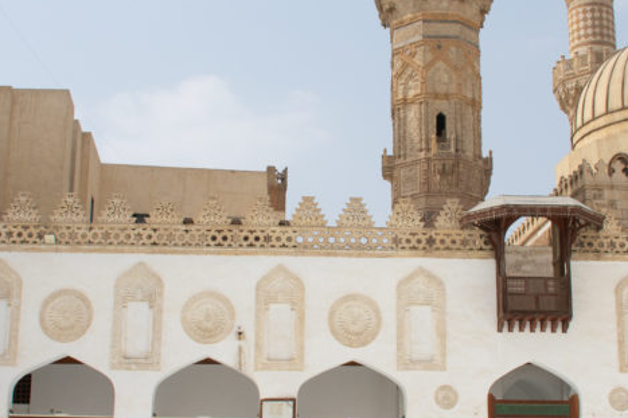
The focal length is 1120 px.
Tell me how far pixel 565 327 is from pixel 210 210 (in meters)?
6.78

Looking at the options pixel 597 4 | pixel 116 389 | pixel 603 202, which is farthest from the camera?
pixel 597 4

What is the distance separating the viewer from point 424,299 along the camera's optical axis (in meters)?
20.2

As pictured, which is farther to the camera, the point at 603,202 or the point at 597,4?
the point at 597,4

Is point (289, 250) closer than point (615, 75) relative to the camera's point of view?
Yes

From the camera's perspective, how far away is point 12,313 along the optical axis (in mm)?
19859

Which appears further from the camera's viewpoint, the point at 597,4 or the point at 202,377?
the point at 597,4

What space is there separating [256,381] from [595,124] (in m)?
12.9

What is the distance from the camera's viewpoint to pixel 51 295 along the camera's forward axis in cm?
1997

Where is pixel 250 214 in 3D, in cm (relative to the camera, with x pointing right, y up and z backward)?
(-116, -10, -2067)

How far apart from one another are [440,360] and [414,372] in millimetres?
505

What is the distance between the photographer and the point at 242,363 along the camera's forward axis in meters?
19.8

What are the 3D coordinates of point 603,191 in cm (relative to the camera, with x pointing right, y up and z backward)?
(657, 40, -2536)

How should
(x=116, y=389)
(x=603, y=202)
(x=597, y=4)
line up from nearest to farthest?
1. (x=116, y=389)
2. (x=603, y=202)
3. (x=597, y=4)

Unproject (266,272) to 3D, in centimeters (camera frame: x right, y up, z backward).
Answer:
(-85, -114, -2020)

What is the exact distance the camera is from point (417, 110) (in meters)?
27.9

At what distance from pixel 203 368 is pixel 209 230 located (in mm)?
3621

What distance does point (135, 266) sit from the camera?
793 inches

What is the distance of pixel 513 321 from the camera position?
1992 cm

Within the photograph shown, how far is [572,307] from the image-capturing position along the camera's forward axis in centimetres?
1989

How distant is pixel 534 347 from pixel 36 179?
1197cm

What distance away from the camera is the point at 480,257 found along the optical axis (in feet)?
66.9

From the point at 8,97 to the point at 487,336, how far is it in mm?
12429
